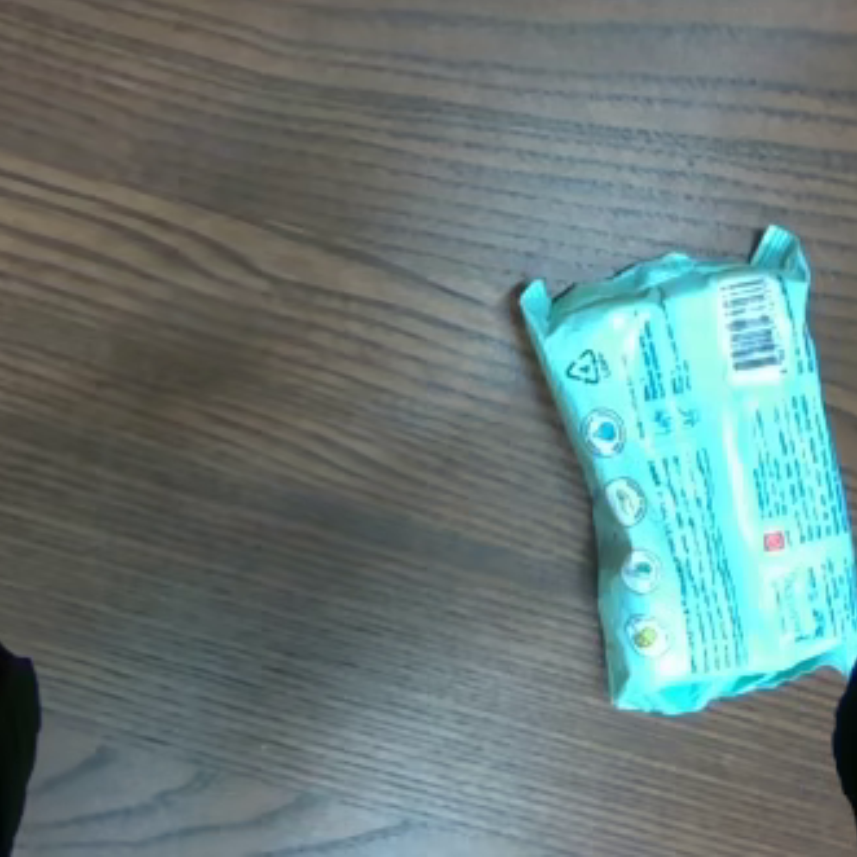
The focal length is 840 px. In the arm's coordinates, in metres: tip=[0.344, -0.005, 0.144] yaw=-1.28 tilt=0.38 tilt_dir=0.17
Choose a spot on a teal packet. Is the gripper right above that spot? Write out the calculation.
Teal packet: pixel (677, 356)
Spot straight below the gripper: (400, 465)
Gap right in the image ≈ 0.073 m
Gap up in the image ≈ 0.034 m
Image right, in the arm's axes = (cos(yaw), sin(yaw)) = (cos(-1.28), sin(-1.28)) = (0.287, -0.958)
Image up, in the arm's axes = (-sin(yaw), cos(yaw)) = (0.958, 0.287)
Move = gap right × image right + gap up × image up = 0.073 × (0.287, -0.958) + 0.034 × (0.958, 0.287) = (0.054, -0.060) m
Target = tip + move = (0.344, -0.005) + (0.054, -0.060) = (0.398, -0.065) m
Distance to move = √(0.054² + (-0.060)²) = 0.081 m
Lined up (within 0.02 m)? 0.081 ≥ 0.02, so no
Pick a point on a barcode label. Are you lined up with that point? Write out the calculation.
Barcode label: pixel (752, 299)
Spot straight below the gripper: (400, 465)
Gap right in the image ≈ 0.093 m
Gap up in the image ≈ 0.049 m
Image right, in the arm's axes = (cos(yaw), sin(yaw)) = (cos(-1.28), sin(-1.28)) = (0.287, -0.958)
Image up, in the arm's axes = (-sin(yaw), cos(yaw)) = (0.958, 0.287)
Move = gap right × image right + gap up × image up = 0.093 × (0.287, -0.958) + 0.049 × (0.958, 0.287) = (0.074, -0.075) m
Target = tip + move = (0.344, -0.005) + (0.074, -0.075) = (0.418, -0.080) m
Distance to move = √(0.074² + (-0.075)²) = 0.105 m
Lined up (within 0.02 m)? 0.105 ≥ 0.02, so no
